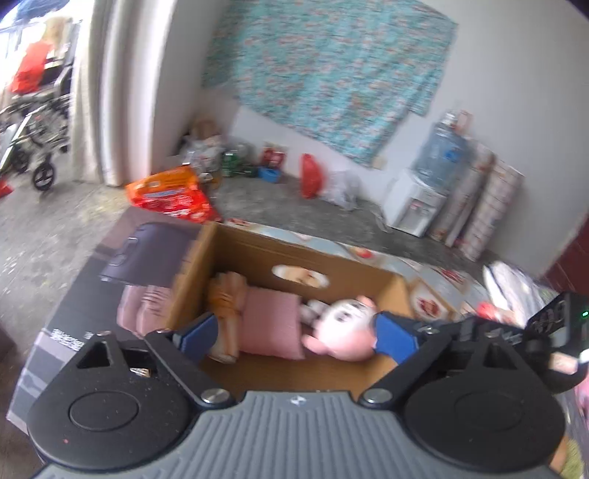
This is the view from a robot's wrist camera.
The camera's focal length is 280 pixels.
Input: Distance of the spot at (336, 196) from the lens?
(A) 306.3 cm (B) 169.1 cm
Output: (B) 169.1 cm
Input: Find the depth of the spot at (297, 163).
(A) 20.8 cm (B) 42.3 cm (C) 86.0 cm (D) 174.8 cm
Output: (D) 174.8 cm
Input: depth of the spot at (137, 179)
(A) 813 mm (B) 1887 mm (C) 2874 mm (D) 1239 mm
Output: (D) 1239 mm
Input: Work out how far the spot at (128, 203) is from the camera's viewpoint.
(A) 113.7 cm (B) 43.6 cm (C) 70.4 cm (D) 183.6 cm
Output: (A) 113.7 cm
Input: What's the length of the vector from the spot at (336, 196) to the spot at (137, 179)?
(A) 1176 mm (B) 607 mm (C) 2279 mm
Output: (A) 1176 mm
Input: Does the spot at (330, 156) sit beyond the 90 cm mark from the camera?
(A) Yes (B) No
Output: (A) Yes
